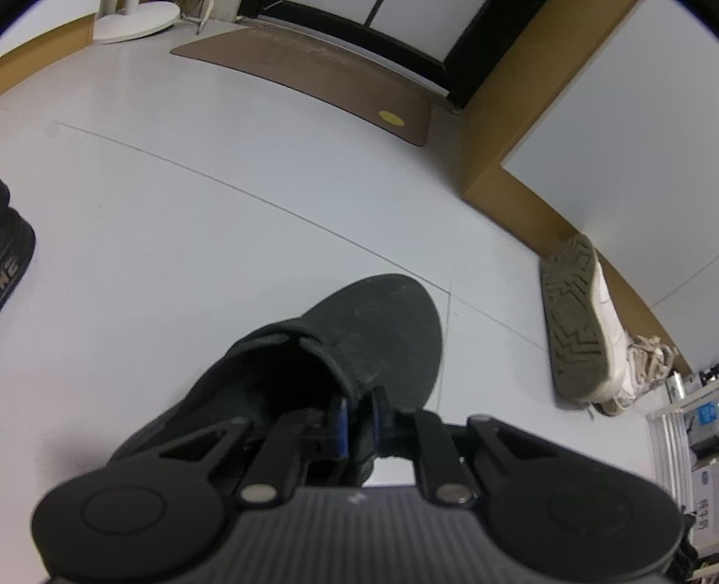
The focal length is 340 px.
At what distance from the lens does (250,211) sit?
31.5 cm

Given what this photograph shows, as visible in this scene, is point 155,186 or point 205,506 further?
point 155,186

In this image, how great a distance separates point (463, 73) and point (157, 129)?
783 mm

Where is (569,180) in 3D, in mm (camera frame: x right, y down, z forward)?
(325, -212, 408)

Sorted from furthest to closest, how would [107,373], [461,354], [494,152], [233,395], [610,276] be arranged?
[610,276], [494,152], [461,354], [107,373], [233,395]

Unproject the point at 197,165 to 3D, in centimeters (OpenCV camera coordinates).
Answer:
(-18.2, -17.3, 31.8)

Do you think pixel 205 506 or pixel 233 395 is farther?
pixel 233 395

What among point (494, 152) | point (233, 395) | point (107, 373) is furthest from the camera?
point (494, 152)

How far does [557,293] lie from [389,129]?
0.407 m

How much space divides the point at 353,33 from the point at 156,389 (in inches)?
37.92

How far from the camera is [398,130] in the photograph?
55.2cm

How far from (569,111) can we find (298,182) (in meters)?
0.382

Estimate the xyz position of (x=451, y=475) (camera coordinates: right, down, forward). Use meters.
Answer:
(0.021, 0.035, 0.066)

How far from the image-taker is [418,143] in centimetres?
55.7

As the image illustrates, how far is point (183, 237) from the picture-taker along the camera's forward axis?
0.269 meters

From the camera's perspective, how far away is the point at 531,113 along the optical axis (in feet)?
1.216

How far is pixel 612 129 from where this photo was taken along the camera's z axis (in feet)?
1.023

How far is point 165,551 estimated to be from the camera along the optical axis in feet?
0.125

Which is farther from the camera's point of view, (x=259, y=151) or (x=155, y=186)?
(x=259, y=151)

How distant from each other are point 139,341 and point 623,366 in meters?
0.547

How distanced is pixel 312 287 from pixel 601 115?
457 mm

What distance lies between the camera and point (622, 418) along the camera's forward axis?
1.472 feet

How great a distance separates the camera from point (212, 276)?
0.869 ft
